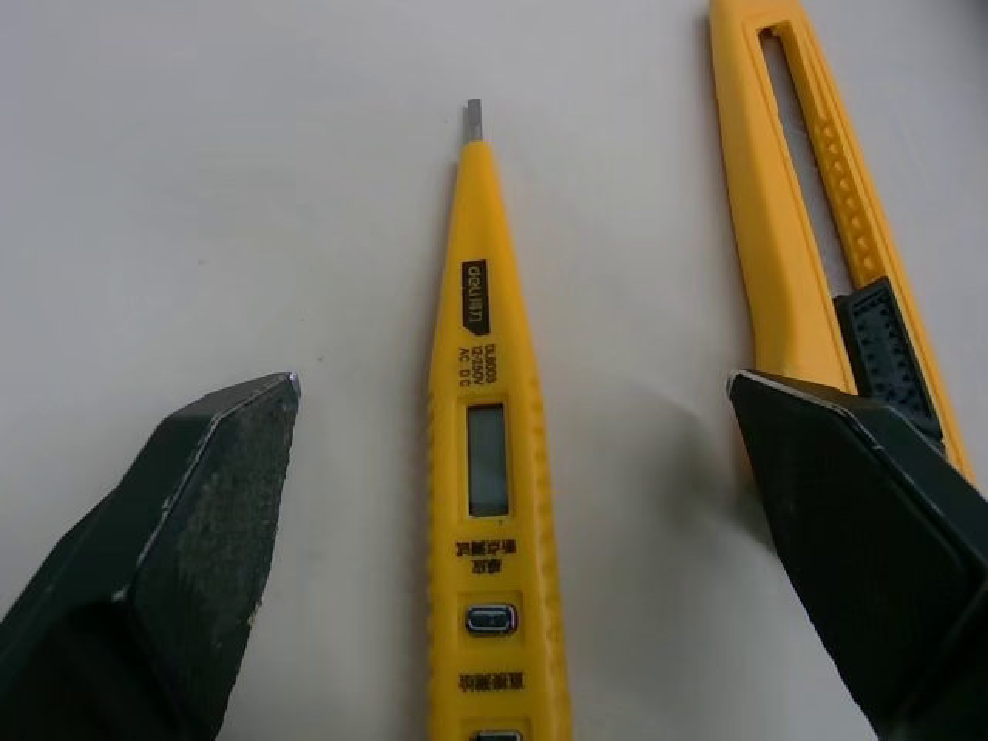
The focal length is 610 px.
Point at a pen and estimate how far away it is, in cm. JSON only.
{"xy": [487, 465], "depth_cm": 9.3}
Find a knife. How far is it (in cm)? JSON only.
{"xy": [803, 232], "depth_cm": 11.6}
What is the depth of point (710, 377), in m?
0.109
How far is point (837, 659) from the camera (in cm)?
7.1
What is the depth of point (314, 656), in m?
0.085
